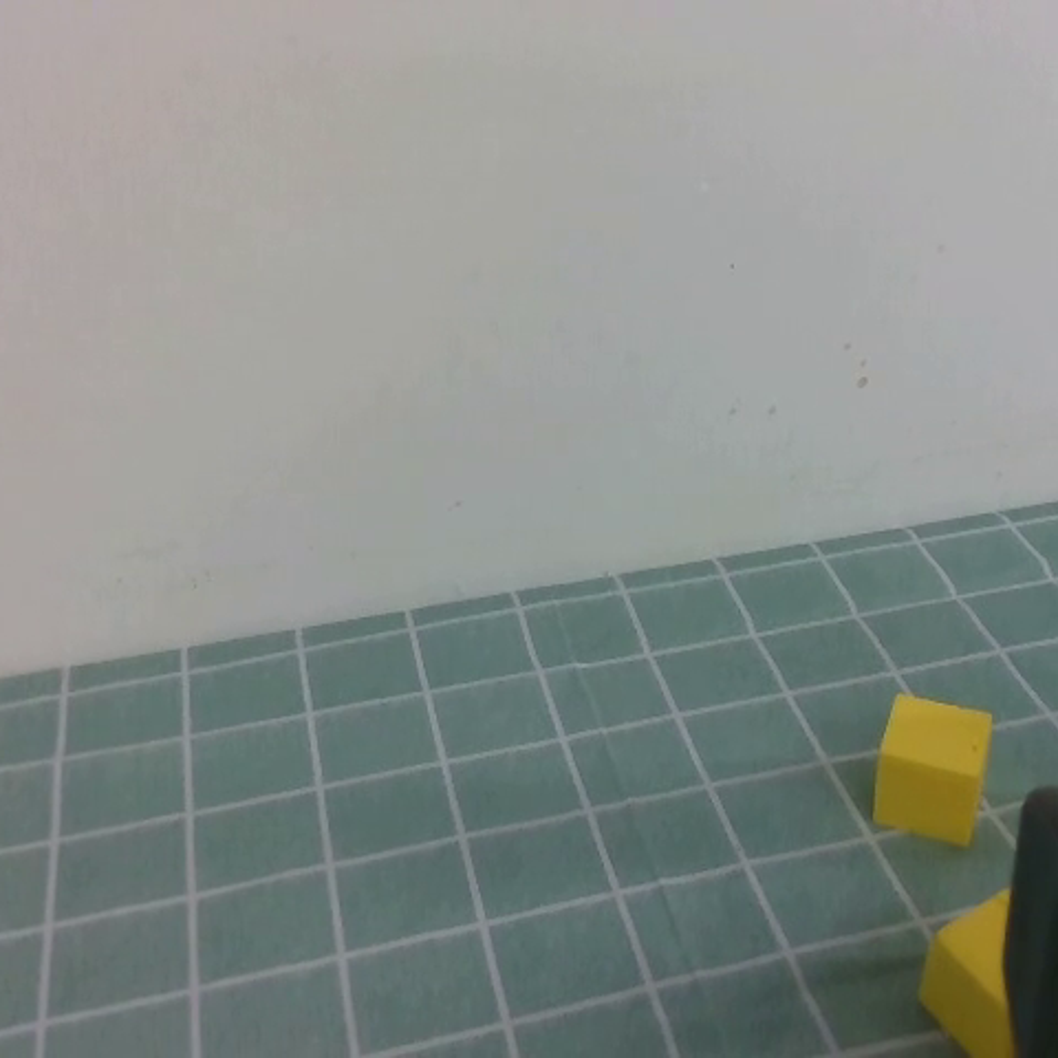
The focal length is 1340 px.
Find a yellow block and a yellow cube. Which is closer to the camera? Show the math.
Yellow block: at (964, 979), depth: about 43.6 cm
Yellow cube: at (935, 750), depth: about 52.2 cm
Comparison: 43.6 < 52.2
Closer: yellow block
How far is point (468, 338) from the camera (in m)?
0.599
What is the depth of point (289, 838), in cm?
54.4
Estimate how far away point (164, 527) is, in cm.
61.4
